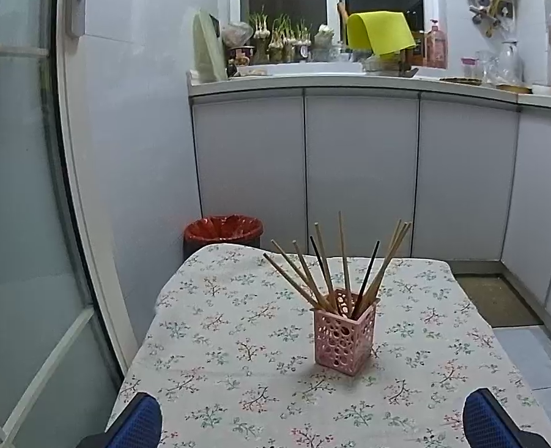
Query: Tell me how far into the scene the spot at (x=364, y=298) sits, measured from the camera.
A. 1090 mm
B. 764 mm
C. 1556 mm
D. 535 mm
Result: D
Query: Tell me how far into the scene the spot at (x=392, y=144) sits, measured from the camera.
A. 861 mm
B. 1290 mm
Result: B
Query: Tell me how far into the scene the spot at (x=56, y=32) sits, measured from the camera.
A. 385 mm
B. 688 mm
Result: A
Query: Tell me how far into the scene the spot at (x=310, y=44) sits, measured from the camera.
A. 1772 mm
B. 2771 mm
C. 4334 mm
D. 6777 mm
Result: A
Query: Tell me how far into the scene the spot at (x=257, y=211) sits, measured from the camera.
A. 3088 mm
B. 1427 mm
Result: B
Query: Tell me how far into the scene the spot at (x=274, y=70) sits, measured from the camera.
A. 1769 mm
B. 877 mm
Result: A
